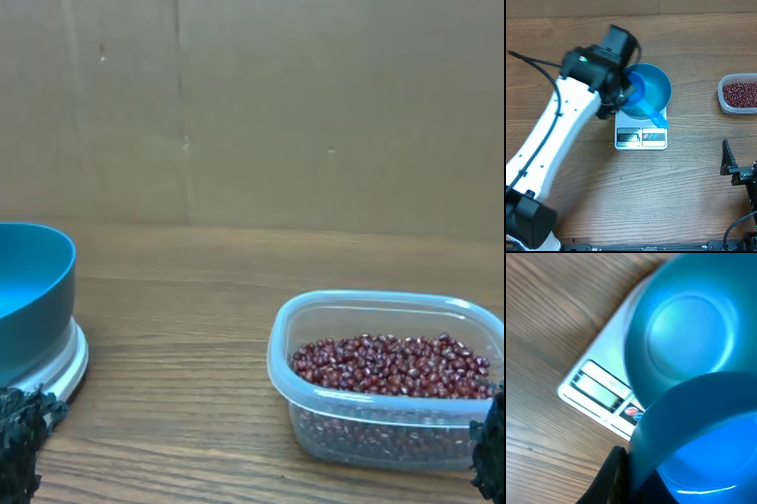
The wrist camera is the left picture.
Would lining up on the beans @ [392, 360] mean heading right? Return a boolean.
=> true
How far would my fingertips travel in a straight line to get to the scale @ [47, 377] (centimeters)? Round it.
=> ~28 cm
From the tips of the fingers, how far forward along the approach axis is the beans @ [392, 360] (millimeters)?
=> ~189 mm
